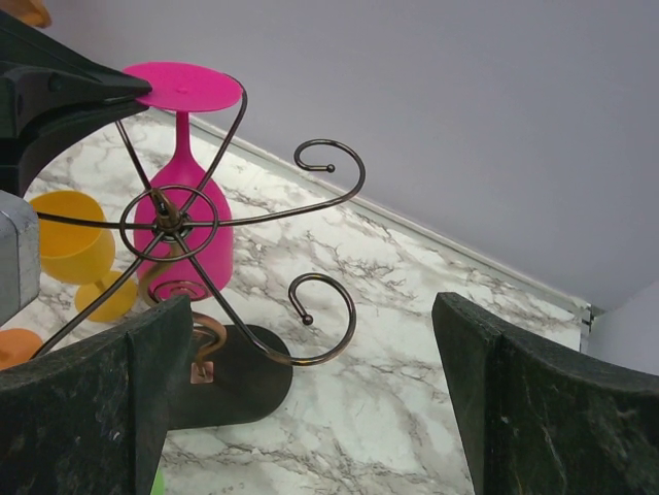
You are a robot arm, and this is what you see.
| depth reading for the surface at (480, 298) (centimetres) | 63.9 |
| the surface at (614, 234) compared to the surface at (194, 428), nearer | surface at (194, 428) |
| the surface at (544, 116) z-depth (centimetres) | 48.7 |
| lens-to-surface at (342, 169) distance (centimetres) | 68.8 |
| the surface at (313, 429) distance to camera (centimetres) | 49.3 |
